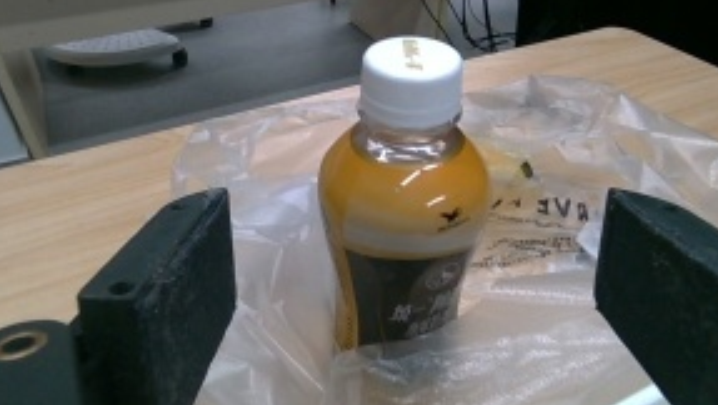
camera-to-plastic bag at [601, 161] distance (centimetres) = 32
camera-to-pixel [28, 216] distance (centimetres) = 35
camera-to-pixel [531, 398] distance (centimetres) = 16
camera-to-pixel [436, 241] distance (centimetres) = 17
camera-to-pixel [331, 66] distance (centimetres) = 187
